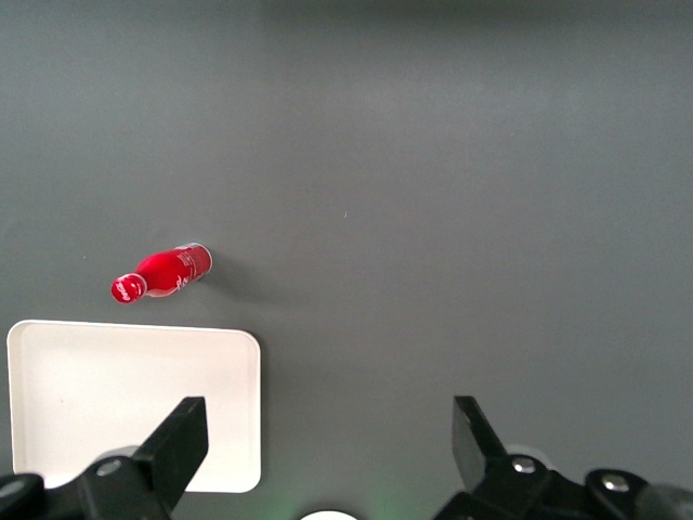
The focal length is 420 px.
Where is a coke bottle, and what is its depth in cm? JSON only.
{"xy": [161, 273], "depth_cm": 47.4}
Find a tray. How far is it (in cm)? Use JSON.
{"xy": [130, 401], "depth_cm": 63.1}
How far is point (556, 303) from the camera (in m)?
0.617
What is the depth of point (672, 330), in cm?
62.4
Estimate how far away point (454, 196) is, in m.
0.593
